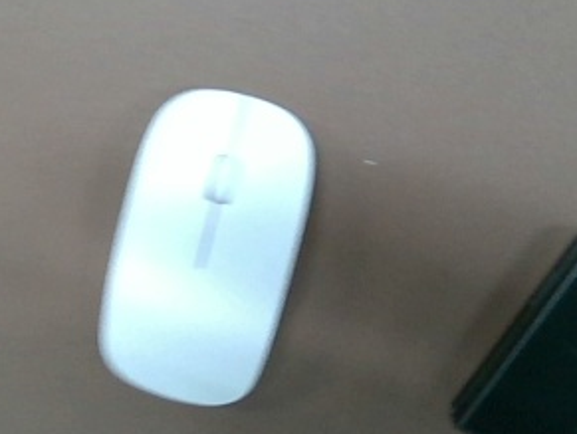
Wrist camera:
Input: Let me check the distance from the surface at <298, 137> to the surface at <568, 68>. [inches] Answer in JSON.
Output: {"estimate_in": 4}
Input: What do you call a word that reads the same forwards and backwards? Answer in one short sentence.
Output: It is called a palindrome.
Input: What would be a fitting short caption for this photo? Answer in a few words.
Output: White mouse on a brown surface
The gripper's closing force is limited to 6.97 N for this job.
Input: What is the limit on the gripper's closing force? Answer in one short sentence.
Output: The closing force is limited to 6.97 N.
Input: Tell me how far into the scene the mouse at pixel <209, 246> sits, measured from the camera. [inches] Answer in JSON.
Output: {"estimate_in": 10}
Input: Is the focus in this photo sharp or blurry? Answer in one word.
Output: Blurry
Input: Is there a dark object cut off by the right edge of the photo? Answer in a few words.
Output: Yes, at the lower right.
